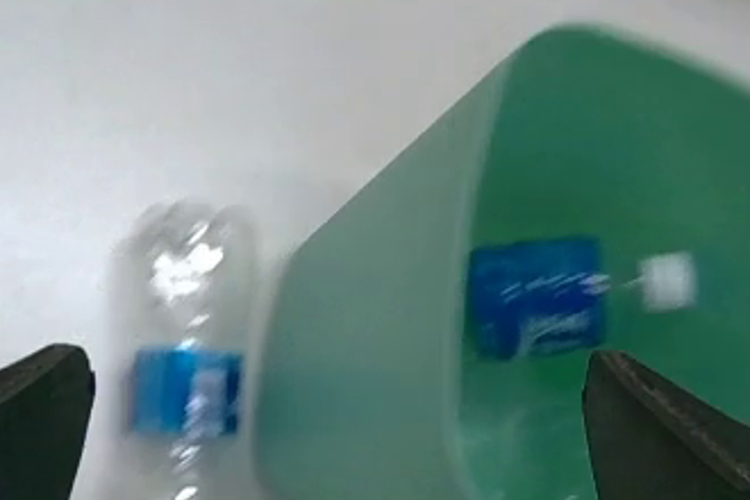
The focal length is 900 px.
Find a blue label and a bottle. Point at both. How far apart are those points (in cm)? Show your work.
Blue label: at (187, 389), depth ≈ 45.3 cm
Bottle: at (182, 485), depth ≈ 49.3 cm
Gap in the image plane ≈ 5.9 cm
Depth gap = 49.3 - 45.3 = 4.0 cm
Distance = √(gap in the image plane² + depth gap²) = √(5.9² + 4.0²) = 7.1 cm
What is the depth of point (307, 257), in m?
0.493
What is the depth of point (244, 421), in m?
0.515
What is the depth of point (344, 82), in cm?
59.6
